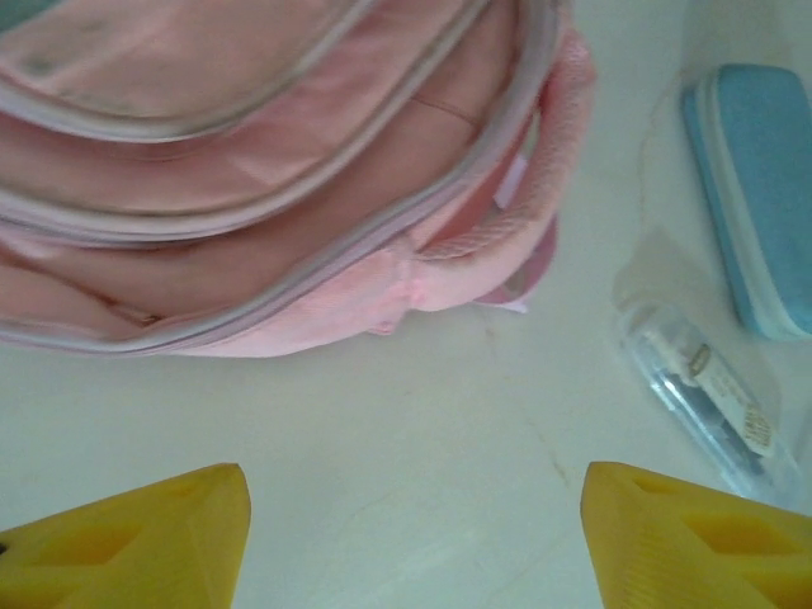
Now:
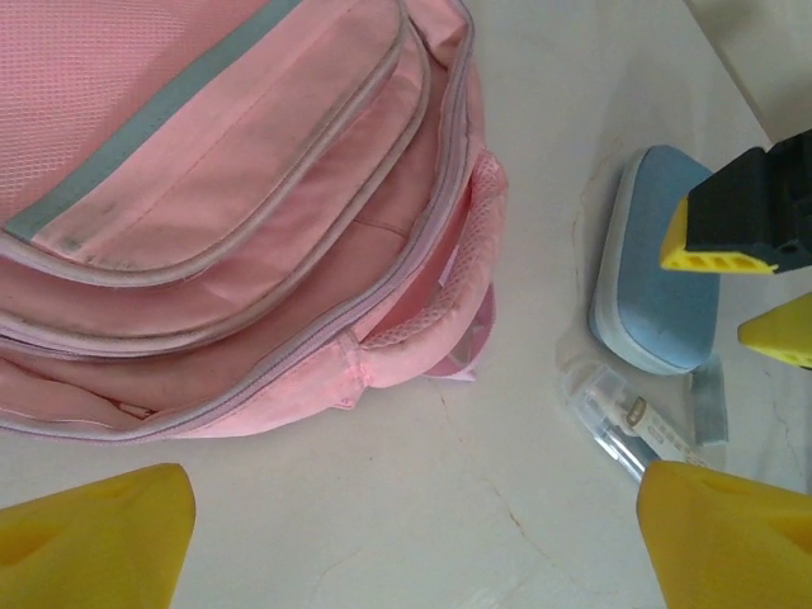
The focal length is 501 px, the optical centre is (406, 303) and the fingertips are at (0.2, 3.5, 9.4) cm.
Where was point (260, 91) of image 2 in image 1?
out of view
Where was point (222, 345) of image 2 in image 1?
[245, 238]
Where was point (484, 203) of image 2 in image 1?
[569, 95]
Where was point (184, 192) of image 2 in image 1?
[200, 18]
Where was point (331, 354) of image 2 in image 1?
[382, 263]
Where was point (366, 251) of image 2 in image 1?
[425, 139]
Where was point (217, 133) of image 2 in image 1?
out of view
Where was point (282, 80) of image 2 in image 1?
out of view
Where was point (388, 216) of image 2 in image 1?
[455, 97]
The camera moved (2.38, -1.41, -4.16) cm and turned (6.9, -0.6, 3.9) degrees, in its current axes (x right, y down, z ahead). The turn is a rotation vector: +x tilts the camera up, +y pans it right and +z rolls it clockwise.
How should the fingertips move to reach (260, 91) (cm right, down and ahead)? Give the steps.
Same point in image 1: out of view, so can't triangulate
Depth ~ 20.6 cm
Right of the camera = (x - centre x) * depth / focal length = (260 - 406) * 20.6 / 501 = -6.0 cm
Down from the camera = (y - centre y) * depth / focal length = (91 - 303) * 20.6 / 501 = -8.7 cm
From the fingertips = (right, down, depth) - fingertips = (-6.0, -8.7, 20.6) - (0.2, 3.5, 9.4) = (-6.2, -12.2, 11.2) cm
Between the fingers? no
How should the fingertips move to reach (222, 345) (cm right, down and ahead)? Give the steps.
Same point in image 1: (245, 238)
Lens distortion: small
Corrected for the turn = (245, 238) rotated by (-6.9, 0.6, -3.9) degrees = (250, 310)
Shift in y = 310 - 345 = -35 px
Pixels from centre = 310 - 303 = 7 px
Depth = (focal length * move down - pixels from centre * move ahead) / shift = (501 * (-1.41) - 7 * (-4.16)) / (-35) = (-706.41 - (-29.12)) / (-35) = -677.29 / (-35) = 19.4 cm
Right of the camera = (x - centre x) * depth / focal length = (222 - 406) * 19.4 / 501 = -7.1 cm
Down from the camera = (y - centre y) * depth / focal length = (345 - 303) * 19.4 / 501 = 1.6 cm
From the fingertips = (right, down, depth) - fingertips = (-7.1, 1.6, 19.4) - (0.2, 3.5, 9.4) = (-7.3, -1.9, 10.0) cm
Between the fingers? no
